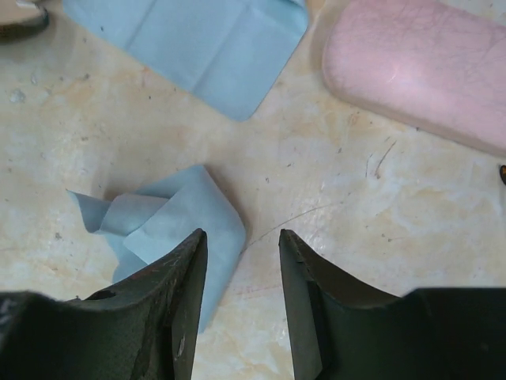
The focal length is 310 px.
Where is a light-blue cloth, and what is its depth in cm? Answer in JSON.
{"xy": [145, 223], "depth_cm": 16.4}
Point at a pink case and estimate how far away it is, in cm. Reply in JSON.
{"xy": [421, 62], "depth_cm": 16.3}
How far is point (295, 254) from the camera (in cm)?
10.9
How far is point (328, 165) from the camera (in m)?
0.202
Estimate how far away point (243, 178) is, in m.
0.200
